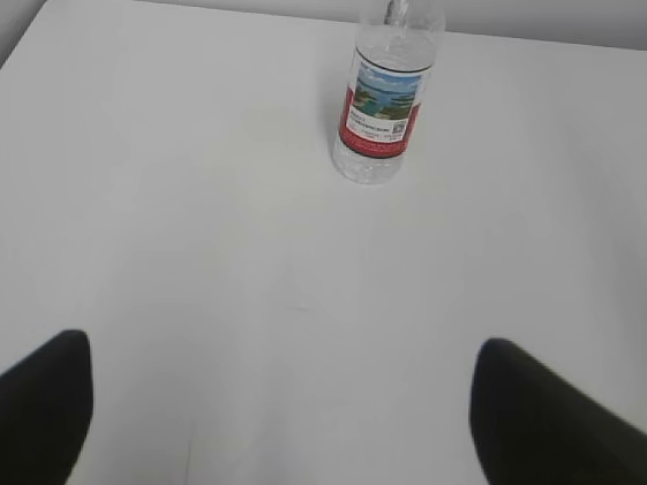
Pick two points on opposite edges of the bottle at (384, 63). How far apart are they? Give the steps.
Real size: about 5.8 cm
Edges: (354, 54), (428, 77)
Size in the image = sqrt((428 - 354)^2 + (77 - 54)^2) = 77 px
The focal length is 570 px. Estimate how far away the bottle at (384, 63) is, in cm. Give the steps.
Distance = focal length * real size / size in the image = 570 * 5.8 / 77 = 42.9 cm
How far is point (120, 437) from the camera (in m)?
0.344
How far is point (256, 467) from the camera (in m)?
0.337
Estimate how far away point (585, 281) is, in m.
0.451
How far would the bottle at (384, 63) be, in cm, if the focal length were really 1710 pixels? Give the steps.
Distance = focal length * real size / size in the image = 1710 * 5.8 / 77 = 128.8 cm
